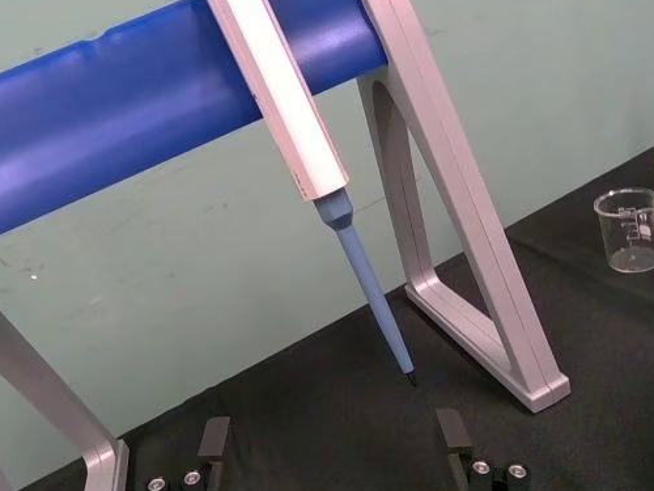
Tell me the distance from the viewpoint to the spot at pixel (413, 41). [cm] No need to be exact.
Roughly 25 centimetres.
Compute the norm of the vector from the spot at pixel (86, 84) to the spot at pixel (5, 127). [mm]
Roughly 44 millimetres.
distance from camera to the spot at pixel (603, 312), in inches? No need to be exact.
Roughly 13 inches.
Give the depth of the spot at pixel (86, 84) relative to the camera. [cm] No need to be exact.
Roughly 24 centimetres.
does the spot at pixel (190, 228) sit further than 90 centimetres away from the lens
No.
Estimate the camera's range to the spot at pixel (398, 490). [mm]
Roughly 269 millimetres.
